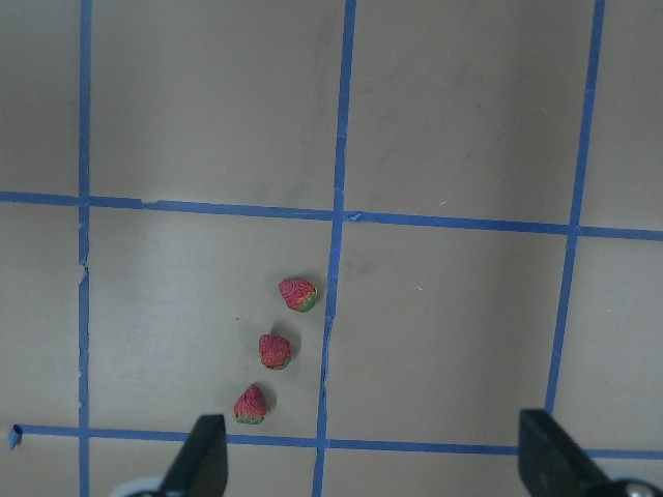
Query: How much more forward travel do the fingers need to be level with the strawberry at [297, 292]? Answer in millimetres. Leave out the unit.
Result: 292
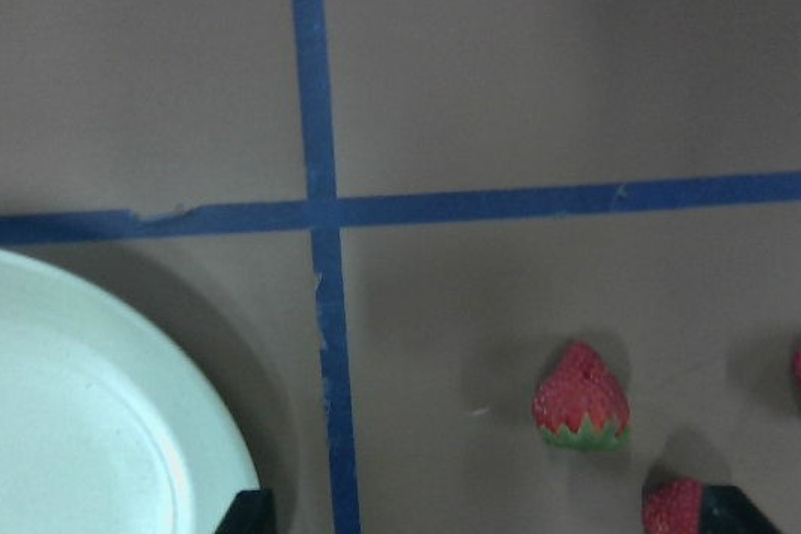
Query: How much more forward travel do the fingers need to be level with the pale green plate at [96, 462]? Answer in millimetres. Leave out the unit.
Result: 81
